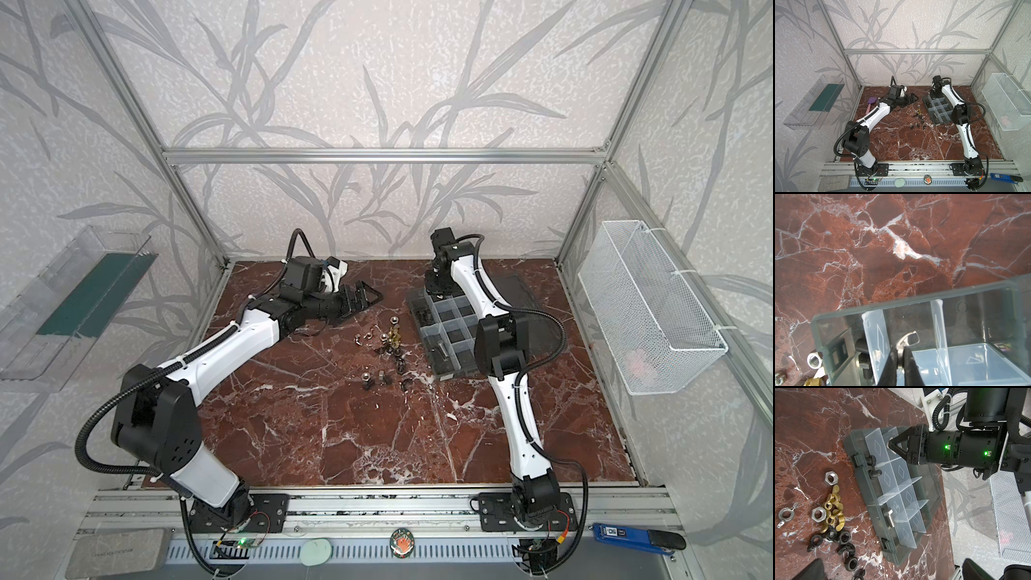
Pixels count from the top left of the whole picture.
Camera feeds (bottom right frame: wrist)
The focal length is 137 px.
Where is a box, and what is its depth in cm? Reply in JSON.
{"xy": [867, 493], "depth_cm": 30.0}
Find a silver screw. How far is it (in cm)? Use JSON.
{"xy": [889, 518], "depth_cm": 35.7}
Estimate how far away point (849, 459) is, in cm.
30.8
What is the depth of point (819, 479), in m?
0.26
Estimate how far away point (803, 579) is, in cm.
7.3
